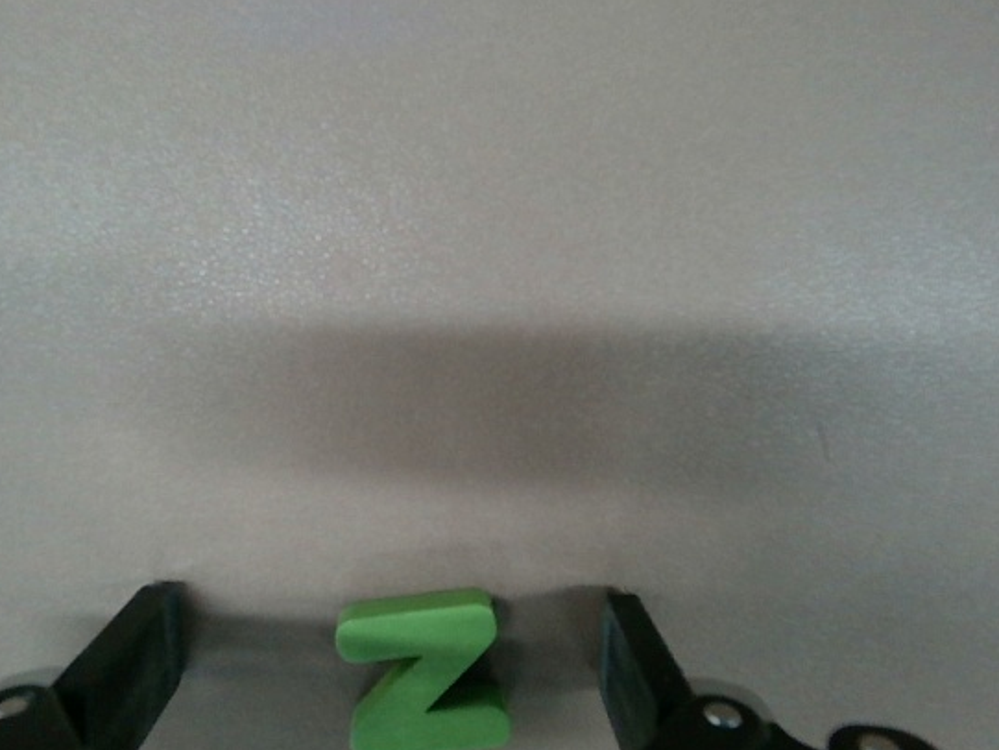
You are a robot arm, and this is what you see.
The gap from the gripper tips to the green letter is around 1.0 inches.
